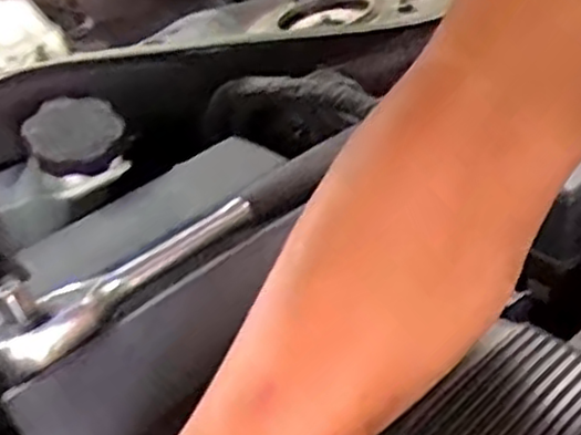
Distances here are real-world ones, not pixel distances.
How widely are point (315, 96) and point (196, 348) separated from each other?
204 millimetres

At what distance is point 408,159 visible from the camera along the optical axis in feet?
0.980

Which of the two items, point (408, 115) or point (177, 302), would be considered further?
point (177, 302)

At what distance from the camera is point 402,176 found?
299 millimetres

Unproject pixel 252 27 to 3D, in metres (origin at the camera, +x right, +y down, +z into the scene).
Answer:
(-0.034, -0.174, 0.701)

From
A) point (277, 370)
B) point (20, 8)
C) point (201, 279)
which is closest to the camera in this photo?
point (277, 370)

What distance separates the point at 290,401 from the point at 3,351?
0.144 metres

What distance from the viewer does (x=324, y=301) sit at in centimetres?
30.1

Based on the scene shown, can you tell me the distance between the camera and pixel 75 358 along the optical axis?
35.7 cm

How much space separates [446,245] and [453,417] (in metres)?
0.083

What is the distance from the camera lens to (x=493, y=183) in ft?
0.967

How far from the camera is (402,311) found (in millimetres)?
299

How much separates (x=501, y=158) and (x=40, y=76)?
1.137 feet

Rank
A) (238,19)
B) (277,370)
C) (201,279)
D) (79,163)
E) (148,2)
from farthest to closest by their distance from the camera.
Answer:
1. (148,2)
2. (238,19)
3. (79,163)
4. (201,279)
5. (277,370)

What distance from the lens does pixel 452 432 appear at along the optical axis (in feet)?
1.057

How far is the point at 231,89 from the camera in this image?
0.555m

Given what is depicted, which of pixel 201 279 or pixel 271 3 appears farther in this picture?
pixel 271 3

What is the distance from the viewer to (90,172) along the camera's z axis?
18.86 inches

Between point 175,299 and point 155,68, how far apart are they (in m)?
0.243

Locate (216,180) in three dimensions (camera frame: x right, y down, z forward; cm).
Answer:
(-4.5, -2.2, 46.8)

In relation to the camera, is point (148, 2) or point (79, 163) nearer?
point (79, 163)

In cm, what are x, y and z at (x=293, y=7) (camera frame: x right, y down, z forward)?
(0.4, -20.0, 72.6)

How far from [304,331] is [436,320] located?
0.053 meters
